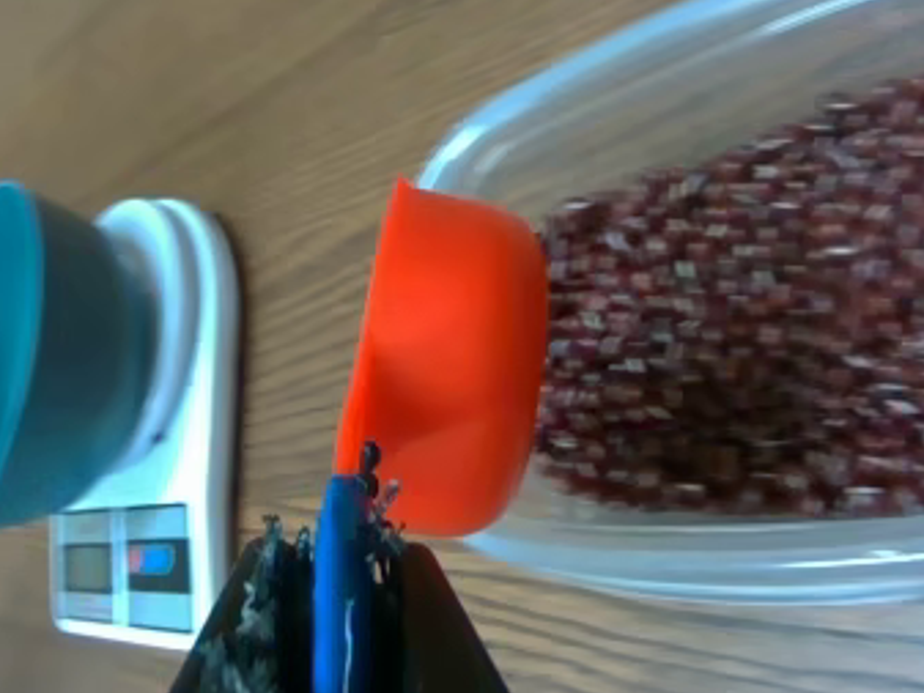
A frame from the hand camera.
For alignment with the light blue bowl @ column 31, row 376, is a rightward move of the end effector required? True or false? false
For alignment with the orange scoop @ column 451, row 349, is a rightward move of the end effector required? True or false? true
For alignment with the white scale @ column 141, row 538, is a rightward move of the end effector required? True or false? false
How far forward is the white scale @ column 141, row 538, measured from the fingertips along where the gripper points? 25.7 cm
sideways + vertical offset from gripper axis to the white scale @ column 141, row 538 11.0 cm left; 22.3 cm down
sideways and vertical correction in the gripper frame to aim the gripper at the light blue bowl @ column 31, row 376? 13.5 cm left; 11.7 cm down
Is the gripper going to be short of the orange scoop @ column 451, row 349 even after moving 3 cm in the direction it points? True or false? true
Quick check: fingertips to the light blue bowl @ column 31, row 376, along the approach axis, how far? 22.9 cm
